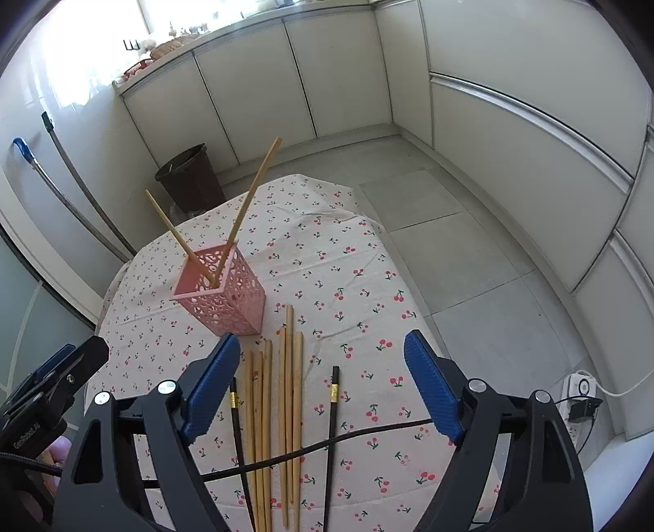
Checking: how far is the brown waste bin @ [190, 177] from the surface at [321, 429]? 985 millimetres.
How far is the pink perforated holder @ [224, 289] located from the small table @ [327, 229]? 222 millimetres.
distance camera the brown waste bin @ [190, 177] 862 millimetres.
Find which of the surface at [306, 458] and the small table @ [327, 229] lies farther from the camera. The small table @ [327, 229].
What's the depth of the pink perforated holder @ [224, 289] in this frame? 237 millimetres.
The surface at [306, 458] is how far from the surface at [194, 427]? 204 millimetres.
